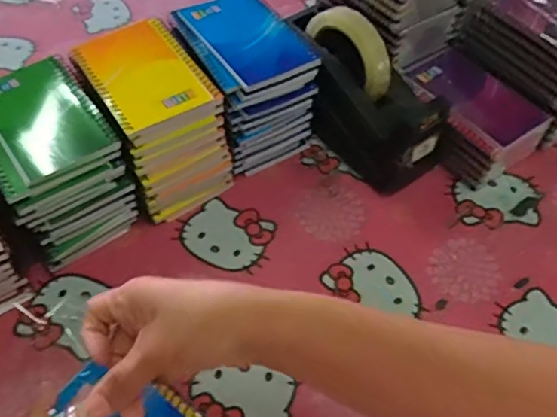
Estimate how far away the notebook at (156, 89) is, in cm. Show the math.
Opposite edges: (114, 30), (181, 127)
True span ≈ 10.8 cm
Span in pixels = √((181 − 114)² + (127 − 30)²) = 118 px
Focal length ≈ 560 px
Distance = focal length × true span / span in pixels = 560 × 10.8 / 118 = 51.3 cm
